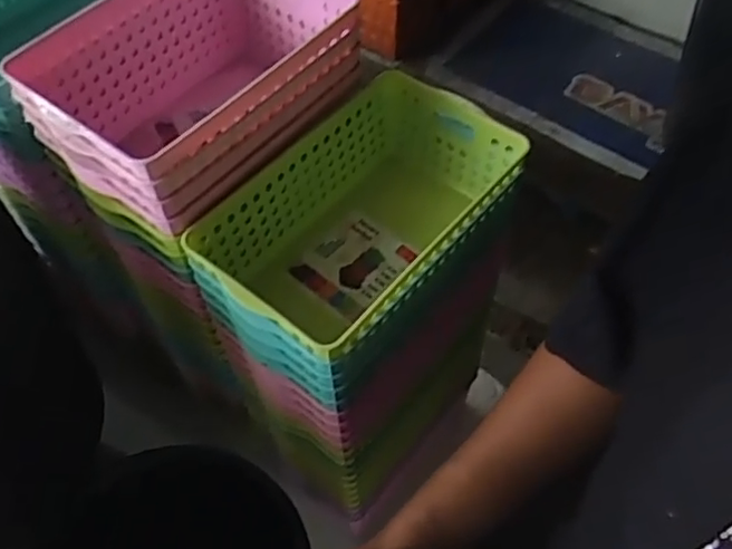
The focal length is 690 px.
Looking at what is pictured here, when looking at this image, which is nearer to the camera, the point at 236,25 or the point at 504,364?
the point at 236,25

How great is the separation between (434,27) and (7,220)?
36.30 inches

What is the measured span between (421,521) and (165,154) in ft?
1.02

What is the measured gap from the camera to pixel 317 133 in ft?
2.06

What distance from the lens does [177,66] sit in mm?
687

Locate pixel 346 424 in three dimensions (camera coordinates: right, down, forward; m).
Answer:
(-0.017, 0.131, 0.603)

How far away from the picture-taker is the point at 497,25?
4.714 feet

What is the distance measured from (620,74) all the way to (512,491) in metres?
1.13

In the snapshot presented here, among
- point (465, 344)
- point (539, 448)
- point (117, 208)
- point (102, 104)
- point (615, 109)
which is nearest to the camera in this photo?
point (539, 448)

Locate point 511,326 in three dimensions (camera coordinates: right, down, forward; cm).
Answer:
(33.4, 11.9, 158.2)

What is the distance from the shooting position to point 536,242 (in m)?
1.66

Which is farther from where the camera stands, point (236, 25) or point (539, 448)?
point (236, 25)

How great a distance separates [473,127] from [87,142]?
32.9cm

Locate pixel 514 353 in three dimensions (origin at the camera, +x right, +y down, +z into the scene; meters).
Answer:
(0.343, 0.181, 1.588)

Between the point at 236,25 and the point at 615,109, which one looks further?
the point at 615,109

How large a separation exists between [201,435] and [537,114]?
0.86m

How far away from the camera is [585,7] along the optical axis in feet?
4.74

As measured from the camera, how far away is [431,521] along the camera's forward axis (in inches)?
18.08

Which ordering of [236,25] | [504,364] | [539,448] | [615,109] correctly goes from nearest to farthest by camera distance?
[539,448] < [236,25] < [615,109] < [504,364]

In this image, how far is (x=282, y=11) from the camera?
669mm

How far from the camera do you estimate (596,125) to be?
131.3 cm

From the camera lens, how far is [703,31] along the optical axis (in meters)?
1.15

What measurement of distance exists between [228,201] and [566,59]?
1.06 m
